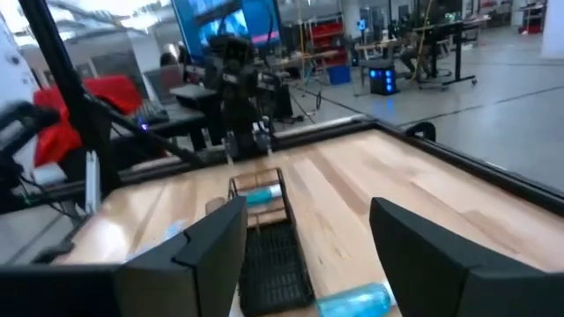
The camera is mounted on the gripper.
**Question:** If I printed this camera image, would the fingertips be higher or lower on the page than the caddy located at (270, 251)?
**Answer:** Higher

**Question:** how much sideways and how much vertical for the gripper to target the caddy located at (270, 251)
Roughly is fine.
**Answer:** Left 3 centimetres, down 19 centimetres

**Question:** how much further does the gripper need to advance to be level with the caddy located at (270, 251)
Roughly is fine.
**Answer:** 22 centimetres

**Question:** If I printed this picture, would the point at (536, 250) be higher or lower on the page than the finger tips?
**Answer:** Lower

